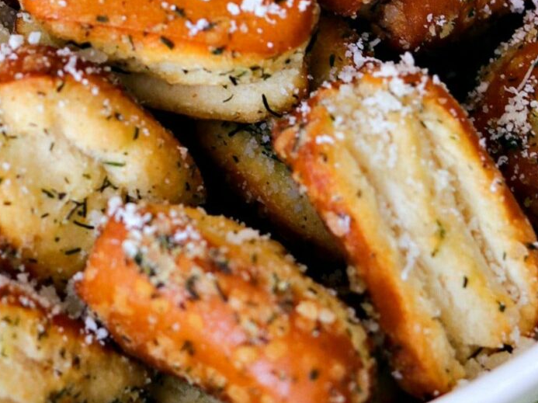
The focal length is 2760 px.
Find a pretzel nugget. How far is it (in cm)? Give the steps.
Position in the image: (421, 220)
Edge pixels: (341, 81), (488, 351)
Size in pixels = sqrt((488 - 341)**2 + (351 - 81)**2) = 307 px
True size ~ 2.8 cm
Depth = focal length * true size / size in pixels = 2760 * 2.8 / 307 = 25.2 cm
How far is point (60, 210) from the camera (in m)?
0.25
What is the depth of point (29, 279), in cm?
25.3
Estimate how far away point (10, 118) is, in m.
0.25
